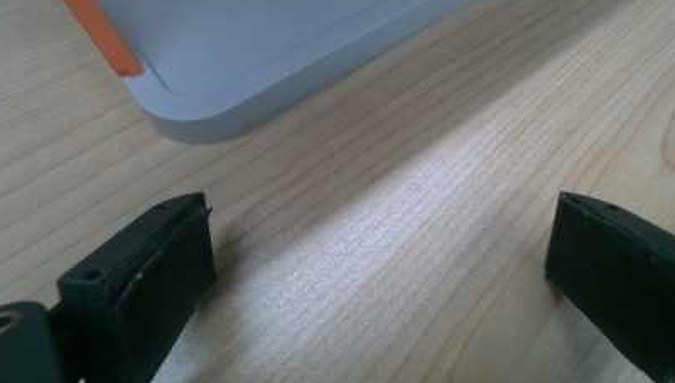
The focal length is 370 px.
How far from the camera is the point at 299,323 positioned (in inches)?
3.67

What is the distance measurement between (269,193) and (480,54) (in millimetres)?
91

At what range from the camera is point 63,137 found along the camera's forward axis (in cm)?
11.8

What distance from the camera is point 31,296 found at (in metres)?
0.097

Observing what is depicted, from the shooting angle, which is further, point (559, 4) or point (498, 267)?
point (559, 4)

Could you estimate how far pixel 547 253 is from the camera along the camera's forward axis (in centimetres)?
9.4

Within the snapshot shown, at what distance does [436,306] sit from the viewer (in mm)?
95

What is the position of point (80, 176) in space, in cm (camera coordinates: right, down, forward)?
(-7.9, -0.5, 11.2)

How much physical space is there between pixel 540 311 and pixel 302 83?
0.096 meters

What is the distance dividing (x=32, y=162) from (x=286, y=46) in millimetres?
88

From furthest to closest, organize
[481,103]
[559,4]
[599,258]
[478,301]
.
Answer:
[559,4] → [481,103] → [478,301] → [599,258]

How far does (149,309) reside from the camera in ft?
0.207

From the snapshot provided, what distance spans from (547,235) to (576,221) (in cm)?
2.8

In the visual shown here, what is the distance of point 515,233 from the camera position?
0.337 ft

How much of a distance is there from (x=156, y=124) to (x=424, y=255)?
0.295 feet

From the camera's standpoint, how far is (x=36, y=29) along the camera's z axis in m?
0.141

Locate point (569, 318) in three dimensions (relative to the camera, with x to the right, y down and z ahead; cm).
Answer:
(5.9, 3.2, 9.3)

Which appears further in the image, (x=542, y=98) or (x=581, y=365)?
(x=542, y=98)

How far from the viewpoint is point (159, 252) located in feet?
0.216

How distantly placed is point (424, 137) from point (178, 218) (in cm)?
7.7

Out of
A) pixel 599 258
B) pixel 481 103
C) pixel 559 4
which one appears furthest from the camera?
pixel 559 4

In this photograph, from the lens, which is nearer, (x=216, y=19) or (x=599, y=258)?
(x=599, y=258)

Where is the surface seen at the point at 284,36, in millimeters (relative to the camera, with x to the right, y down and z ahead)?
(-18, -54, 126)
